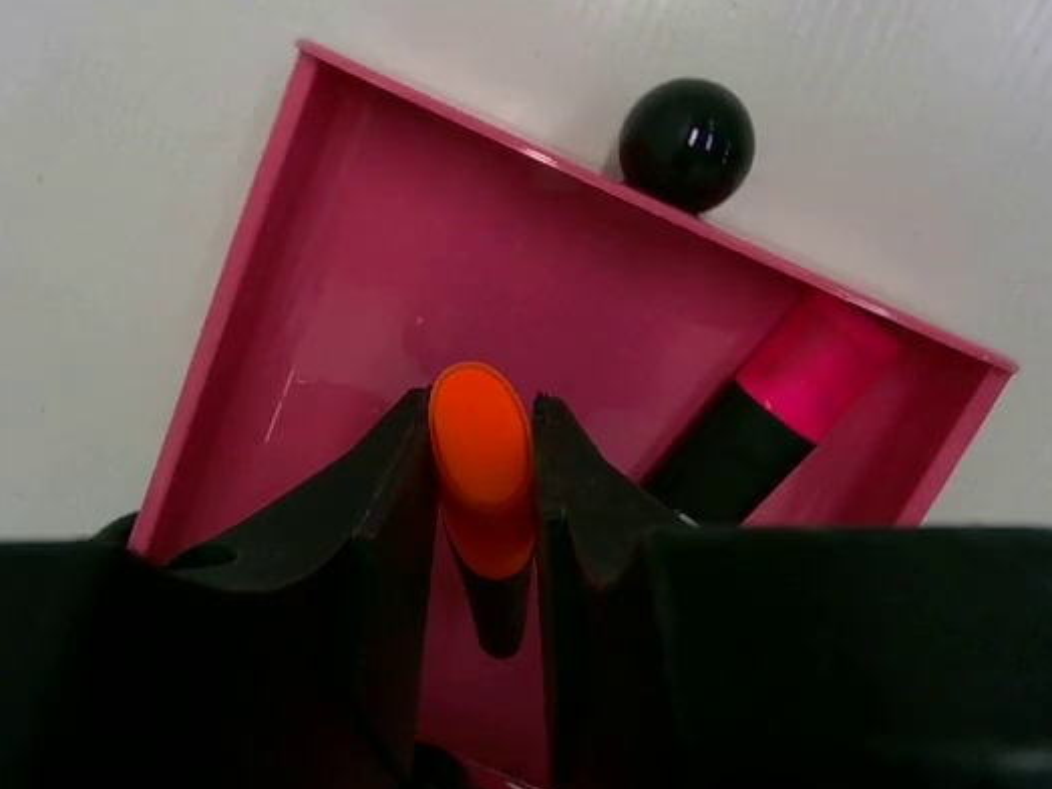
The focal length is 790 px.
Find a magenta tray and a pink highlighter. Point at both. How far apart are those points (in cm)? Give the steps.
Magenta tray: at (415, 240), depth ≈ 20.9 cm
Pink highlighter: at (829, 347), depth ≈ 19.1 cm
Offset in the image plane ≈ 10.7 cm
Depth offset = 20.9 - 19.1 = 1.8 cm
Total distance = √(offset in the image plane² + depth offset²) = √(10.7² + 1.8²) = 10.9 cm
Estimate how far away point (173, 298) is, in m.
0.227
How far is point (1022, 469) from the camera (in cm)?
21.5
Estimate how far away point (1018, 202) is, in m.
0.196
